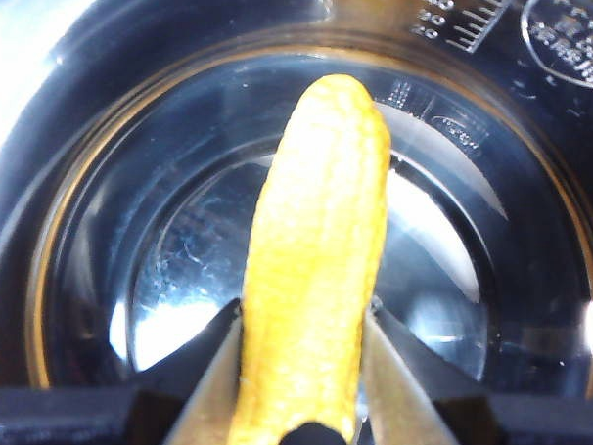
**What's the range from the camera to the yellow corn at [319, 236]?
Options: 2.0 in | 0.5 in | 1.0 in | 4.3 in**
4.3 in

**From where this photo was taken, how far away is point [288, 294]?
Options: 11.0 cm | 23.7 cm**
11.0 cm

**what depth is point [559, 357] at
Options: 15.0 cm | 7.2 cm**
15.0 cm

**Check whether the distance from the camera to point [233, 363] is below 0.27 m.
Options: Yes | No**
Yes

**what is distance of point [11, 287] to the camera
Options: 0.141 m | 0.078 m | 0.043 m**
0.141 m

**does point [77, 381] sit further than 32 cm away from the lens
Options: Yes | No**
No

